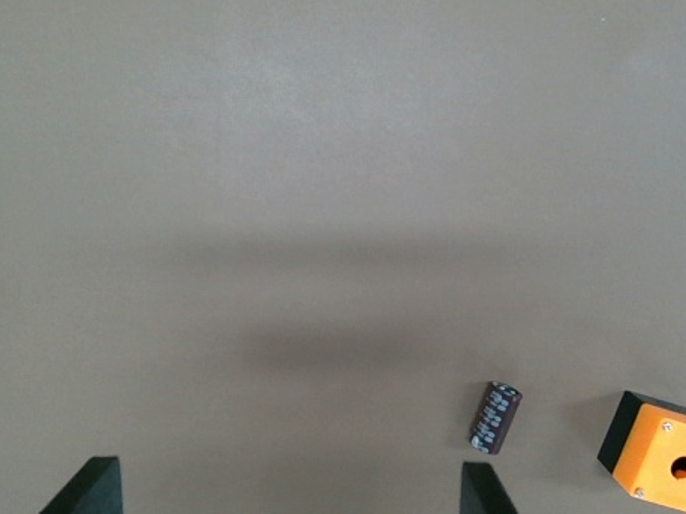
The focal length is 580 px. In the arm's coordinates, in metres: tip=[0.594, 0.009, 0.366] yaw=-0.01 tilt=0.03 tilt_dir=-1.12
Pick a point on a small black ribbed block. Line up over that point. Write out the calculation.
Small black ribbed block: pixel (495, 415)
Going straight down, the gripper lands at: (312, 272)
Error right in the picture ≈ 0.164 m
Error up in the picture ≈ -0.132 m
Picture right, in the arm's axes = (cos(yaw), sin(yaw)) = (cos(-0.01), sin(-0.01)) = (1.000, -0.010)
Picture up, in the arm's axes = (-sin(yaw), cos(yaw)) = (0.010, 1.000)
Move = error right × picture right + error up × picture up = 0.164 × (1.000, -0.010) + (-0.132) × (0.010, 1.000) = (0.163, -0.134) m
New position = tip + move = (0.594, 0.009) + (0.163, -0.134) = (0.757, -0.125) m
Length of the move = √(0.163² + (-0.134)²) = 0.211 m
Lined up before the move (within 0.02 m)? 0.211 ≥ 0.02, so no
